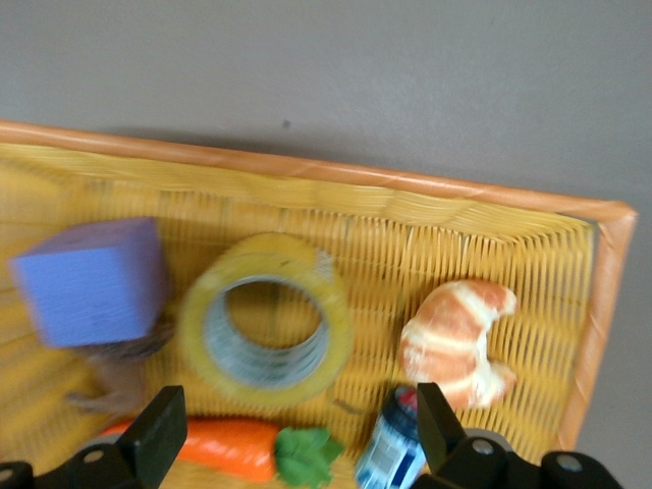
- Tell me the distance from the viewpoint to the cube. [centimeters] Leave out the unit.
= 22.6
- At which pixel can you see the tape, and how far away, in centimeters?
= (267,317), 30.5cm
- Is there a croissant in this image?
= yes
- In terms of distance from the camera, by what margin does the spot at (394,377) exceed the spot at (567,419)? [centimeters] Leave out the unit.
= 5.6
- At what distance from the camera does the spot at (483,40) appear? [centimeters] Leave out the unit.
= 25.8
